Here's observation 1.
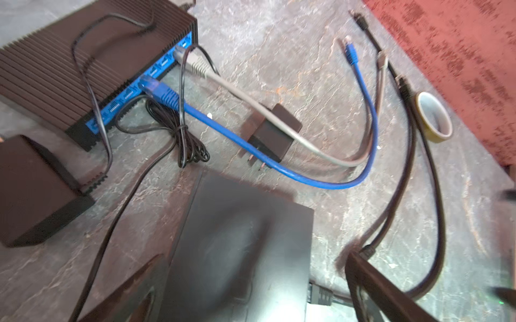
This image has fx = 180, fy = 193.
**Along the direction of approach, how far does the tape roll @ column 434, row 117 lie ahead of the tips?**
10.3 inches

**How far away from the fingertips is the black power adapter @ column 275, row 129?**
4.4 inches

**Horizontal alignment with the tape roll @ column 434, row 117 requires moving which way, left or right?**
Right

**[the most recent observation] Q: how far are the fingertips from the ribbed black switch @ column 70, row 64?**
6.8 inches

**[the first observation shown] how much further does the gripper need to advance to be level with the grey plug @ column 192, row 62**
4.9 inches

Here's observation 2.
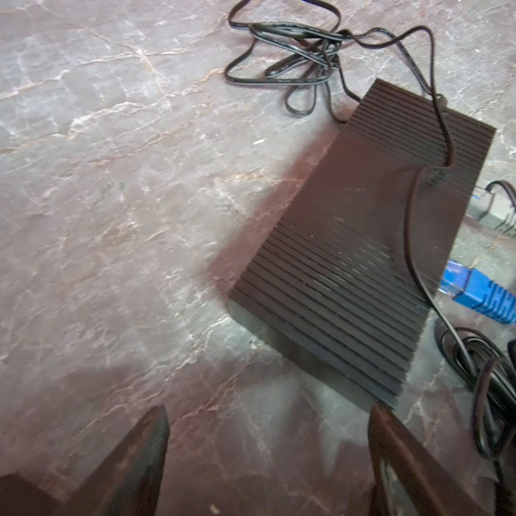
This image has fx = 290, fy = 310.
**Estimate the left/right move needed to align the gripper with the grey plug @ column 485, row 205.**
Right 4.1 inches

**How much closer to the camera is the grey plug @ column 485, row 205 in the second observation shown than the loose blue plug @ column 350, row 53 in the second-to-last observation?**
6.1 inches

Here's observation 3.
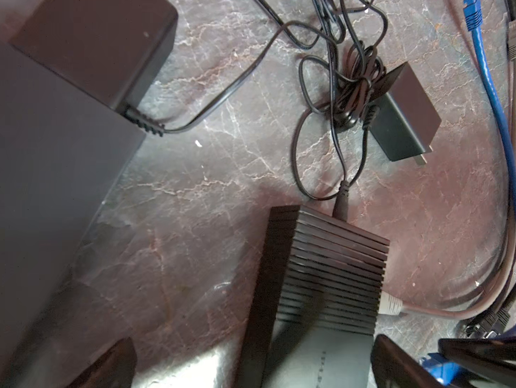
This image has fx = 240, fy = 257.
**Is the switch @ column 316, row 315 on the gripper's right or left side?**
Right

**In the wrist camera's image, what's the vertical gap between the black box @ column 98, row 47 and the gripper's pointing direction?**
Up 3.9 inches

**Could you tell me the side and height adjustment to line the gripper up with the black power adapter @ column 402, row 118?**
Right 3.9 inches; up 2.7 inches

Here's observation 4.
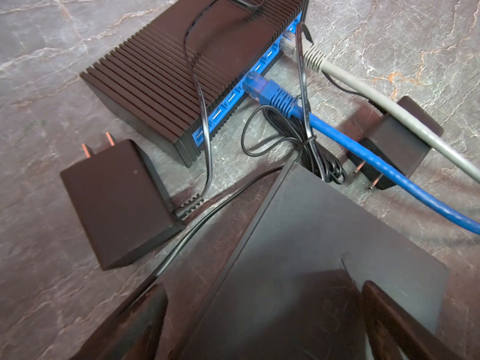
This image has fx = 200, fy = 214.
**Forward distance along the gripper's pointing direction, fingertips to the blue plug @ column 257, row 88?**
3.0 inches

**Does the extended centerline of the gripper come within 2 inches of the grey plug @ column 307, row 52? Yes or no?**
No

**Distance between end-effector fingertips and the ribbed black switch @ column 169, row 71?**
4.7 inches

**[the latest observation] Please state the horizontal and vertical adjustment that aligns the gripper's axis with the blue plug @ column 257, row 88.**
Left 0.1 inches; up 3.1 inches

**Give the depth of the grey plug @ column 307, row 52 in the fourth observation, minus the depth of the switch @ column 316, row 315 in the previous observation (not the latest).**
0.9 inches

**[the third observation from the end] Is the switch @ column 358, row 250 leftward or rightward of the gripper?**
Right

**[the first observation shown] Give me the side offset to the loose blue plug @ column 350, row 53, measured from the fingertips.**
Right 6.2 inches

